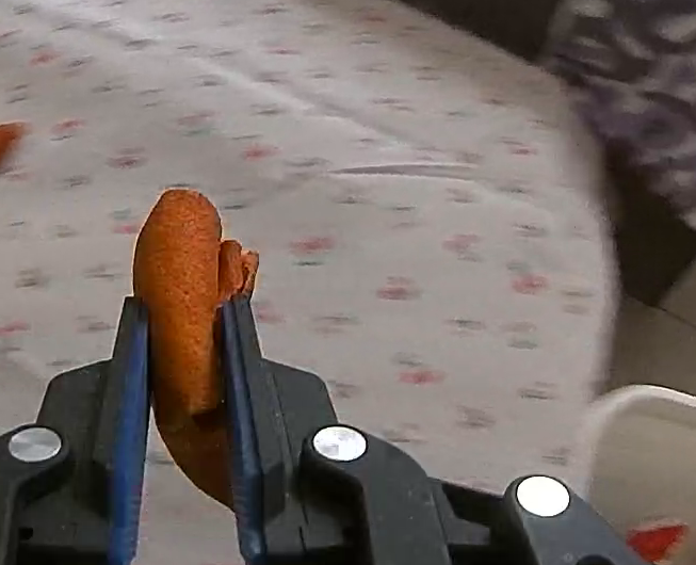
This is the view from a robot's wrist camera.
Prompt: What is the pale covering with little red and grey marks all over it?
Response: A patterned cloth

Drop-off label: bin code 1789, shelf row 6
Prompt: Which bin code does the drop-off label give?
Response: The label gives bin code 1789.

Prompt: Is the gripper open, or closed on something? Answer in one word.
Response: Closed

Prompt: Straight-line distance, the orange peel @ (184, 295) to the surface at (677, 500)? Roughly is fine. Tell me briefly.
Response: ~14 inches

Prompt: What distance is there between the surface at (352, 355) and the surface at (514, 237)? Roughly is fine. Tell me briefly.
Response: Somewhere around 4 inches.

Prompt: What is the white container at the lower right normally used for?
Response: Holding things

